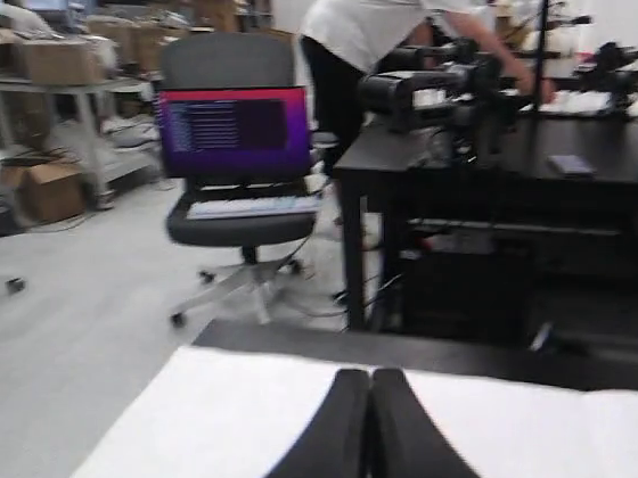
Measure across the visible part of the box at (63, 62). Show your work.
Physical span ≈ 19.9 cm
Endpoints: (63, 40), (63, 84)
Apparent span = 84 − 40 = 44 px
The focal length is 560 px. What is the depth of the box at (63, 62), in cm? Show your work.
Distance from the camera = focal length × physical span ÷ apparent span = 560 × 19.9 ÷ 44 = 253.3 cm
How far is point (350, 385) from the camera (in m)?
0.104
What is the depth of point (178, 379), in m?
0.541
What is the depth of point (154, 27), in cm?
323.5
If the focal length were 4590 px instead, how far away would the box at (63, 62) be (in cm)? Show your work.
Distance from the camera = focal length × physical span ÷ apparent span = 4590 × 19.9 ÷ 44 = 2075.9 cm
